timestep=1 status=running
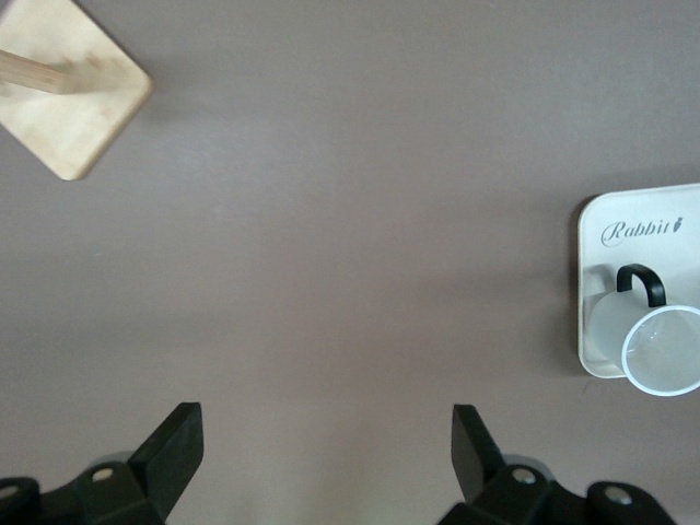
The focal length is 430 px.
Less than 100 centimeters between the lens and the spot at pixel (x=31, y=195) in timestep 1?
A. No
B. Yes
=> B.
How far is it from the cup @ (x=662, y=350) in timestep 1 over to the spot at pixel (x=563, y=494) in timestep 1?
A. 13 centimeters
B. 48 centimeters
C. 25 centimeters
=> B.
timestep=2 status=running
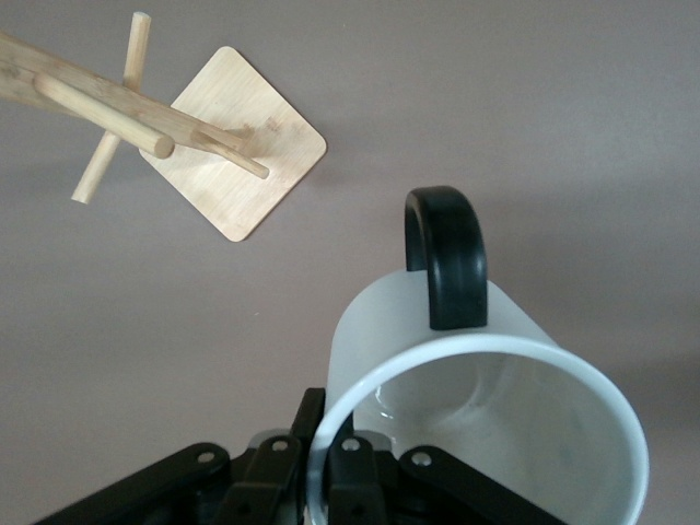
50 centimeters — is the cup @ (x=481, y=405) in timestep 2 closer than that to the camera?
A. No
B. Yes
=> B.
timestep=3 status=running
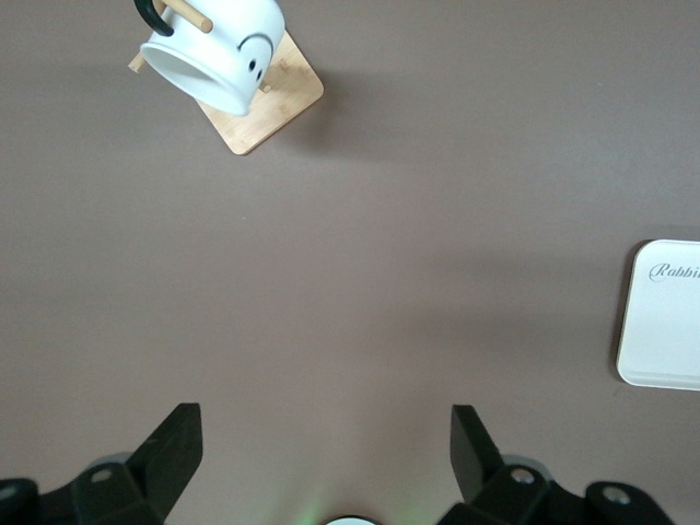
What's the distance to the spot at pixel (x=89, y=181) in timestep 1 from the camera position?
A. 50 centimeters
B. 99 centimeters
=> A.
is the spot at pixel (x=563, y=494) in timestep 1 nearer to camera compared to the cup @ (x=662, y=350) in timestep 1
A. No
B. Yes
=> B.
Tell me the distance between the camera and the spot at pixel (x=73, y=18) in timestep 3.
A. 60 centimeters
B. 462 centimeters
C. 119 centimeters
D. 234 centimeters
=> A.
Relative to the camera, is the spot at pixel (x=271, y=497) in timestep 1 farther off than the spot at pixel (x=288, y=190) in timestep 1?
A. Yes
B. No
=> A.
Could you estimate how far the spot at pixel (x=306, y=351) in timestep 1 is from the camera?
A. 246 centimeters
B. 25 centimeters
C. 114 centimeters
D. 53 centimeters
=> D.
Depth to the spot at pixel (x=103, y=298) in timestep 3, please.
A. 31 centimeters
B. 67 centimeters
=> B.
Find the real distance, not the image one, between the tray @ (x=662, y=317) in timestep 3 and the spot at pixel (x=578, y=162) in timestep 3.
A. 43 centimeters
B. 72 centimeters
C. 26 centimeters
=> C.
